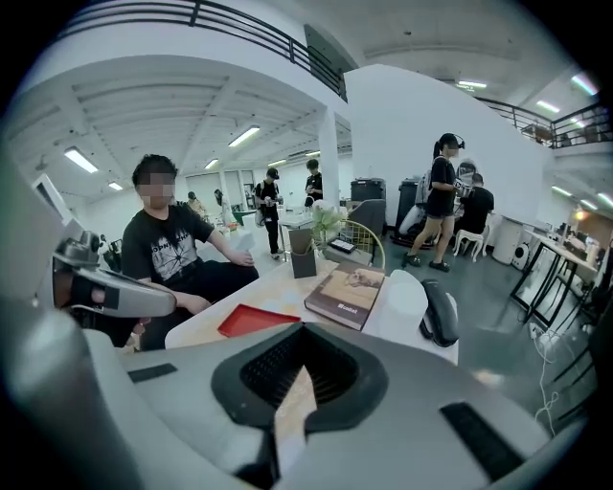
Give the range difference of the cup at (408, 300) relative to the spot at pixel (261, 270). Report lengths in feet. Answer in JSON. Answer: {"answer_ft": -6.5}
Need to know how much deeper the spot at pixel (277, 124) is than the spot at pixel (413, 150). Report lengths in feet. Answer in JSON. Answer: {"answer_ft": 2.5}
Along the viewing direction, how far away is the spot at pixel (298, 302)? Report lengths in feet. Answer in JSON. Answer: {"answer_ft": 1.3}
